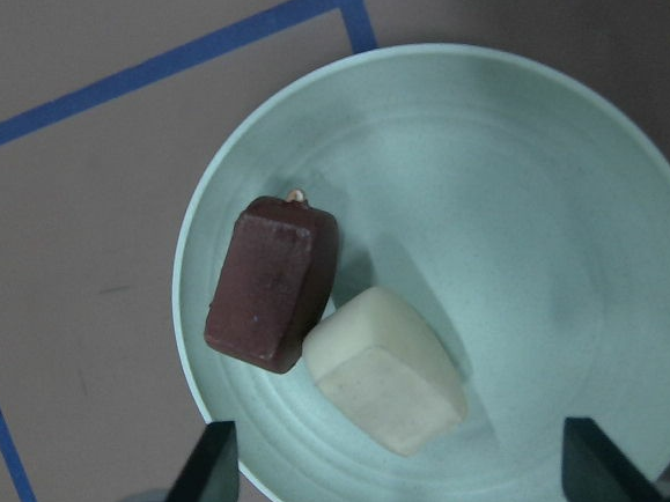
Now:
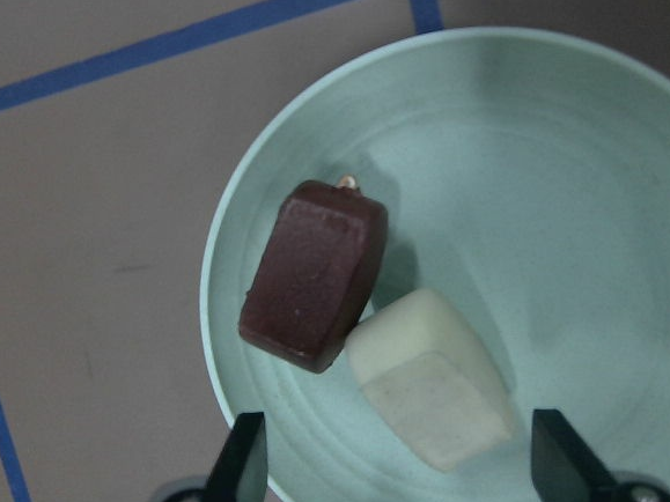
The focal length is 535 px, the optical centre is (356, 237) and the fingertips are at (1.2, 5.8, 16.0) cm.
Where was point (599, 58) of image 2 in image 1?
[515, 66]
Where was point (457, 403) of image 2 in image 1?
[406, 391]
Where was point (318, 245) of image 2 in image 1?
[270, 256]
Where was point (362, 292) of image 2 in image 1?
[317, 295]
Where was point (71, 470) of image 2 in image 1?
[75, 481]
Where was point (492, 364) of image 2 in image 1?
[446, 354]
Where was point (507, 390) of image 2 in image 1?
[463, 377]
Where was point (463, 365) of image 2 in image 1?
[408, 356]
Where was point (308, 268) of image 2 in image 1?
[262, 278]
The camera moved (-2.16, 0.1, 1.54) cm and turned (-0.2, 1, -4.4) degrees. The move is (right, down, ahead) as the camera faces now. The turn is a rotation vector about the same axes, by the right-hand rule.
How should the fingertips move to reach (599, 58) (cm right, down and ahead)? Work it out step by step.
Same point in image 1: (515, 66)
Lens distortion: small
Without the rotation = (515, 66) rotated by (0.2, -1, 4.4) degrees = (518, 77)
Parallax in x = 518 - 599 = -81 px
Pixels from centre = 518 - 356 = 162 px
Depth = (focal length × move right - pixels from centre × move ahead) / parallax = (535 × (-2.16) - 162 × 1.54) / (-81) = (-1155.6 - 249.48) / (-81) = -1405.08 / (-81) = 17.3 cm
Right of the camera = (x - centre x) × depth / focal length = (599 - 356) × 17.3 / 535 = 7.9 cm
Down from the camera = (y - centre y) × depth / focal length = (58 - 237) × 17.3 / 535 = -5.8 cm
Offset = (right, down, depth) - fingertips = (7.9, -5.8, 17.3) - (1.2, 5.8, 16.0) = (6.7, -11.6, 1.3) cm
Between the fingers? no
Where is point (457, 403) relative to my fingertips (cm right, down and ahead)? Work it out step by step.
Same point in image 1: (406, 391)
Lens distortion: small
Without the rotation = (406, 391) rotated by (0.2, -1, 4.4) degrees = (385, 392)
Parallax in x = 385 - 457 = -72 px
Pixels from centre = 385 - 356 = 29 px
Depth = (focal length × move right - pixels from centre × move ahead) / parallax = (535 × (-2.16) - 29 × 1.54) / (-72) = (-1155.6 - 44.66) / (-72) = -1200.26 / (-72) = 16.7 cm
Right of the camera = (x - centre x) × depth / focal length = (457 - 356) × 16.7 / 535 = 3.2 cm
Down from the camera = (y - centre y) × depth / focal length = (403 - 237) × 16.7 / 535 = 5.2 cm
Offset = (right, down, depth) - fingertips = (3.2, 5.2, 16.7) - (1.2, 5.8, 16.0) = (2.0, -0.6, 0.7) cm
Between the fingers? maybe
